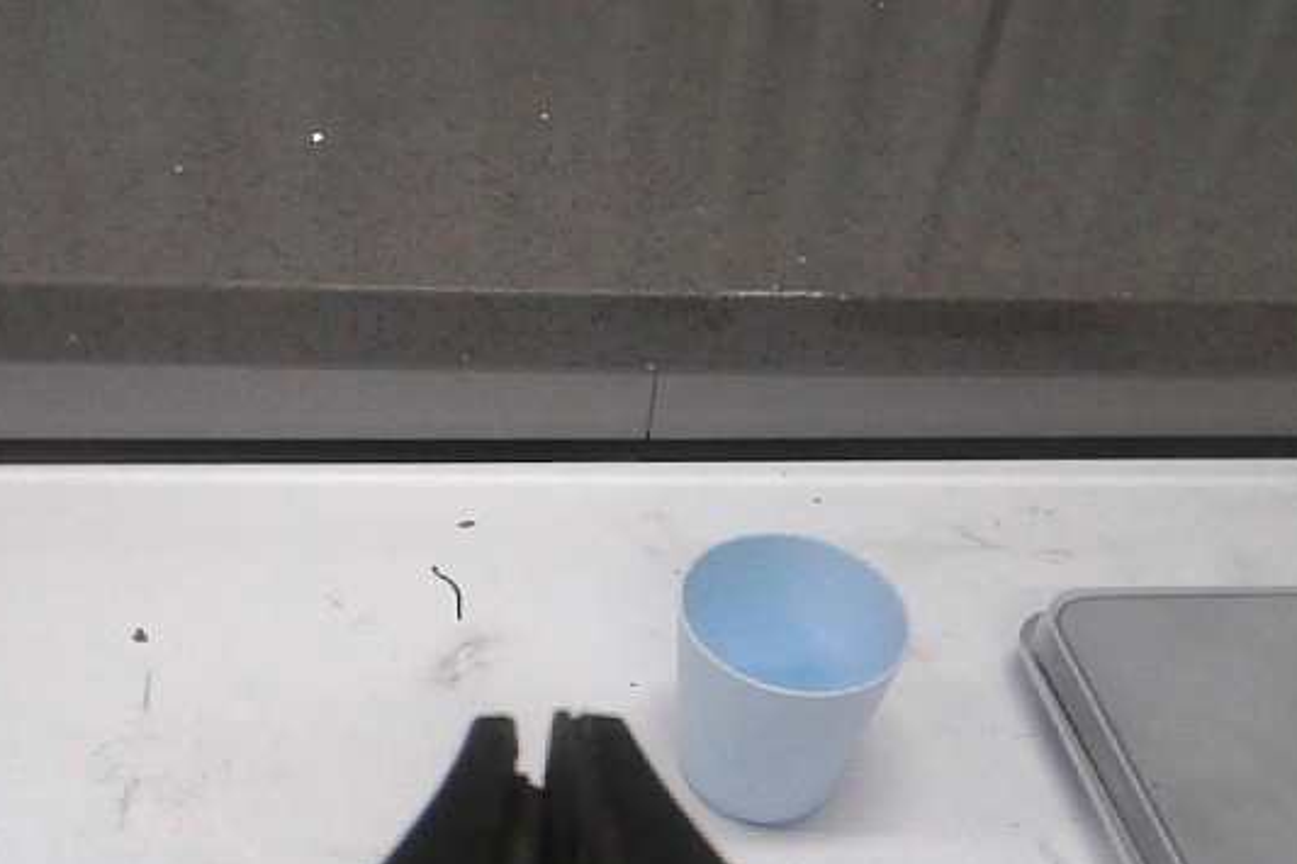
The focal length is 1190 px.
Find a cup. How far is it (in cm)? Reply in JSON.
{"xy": [792, 631], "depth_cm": 43.9}
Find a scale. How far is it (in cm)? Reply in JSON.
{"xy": [1188, 694], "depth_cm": 43.1}
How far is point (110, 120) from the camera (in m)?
0.620
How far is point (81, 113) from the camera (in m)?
0.623
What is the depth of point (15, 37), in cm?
69.7
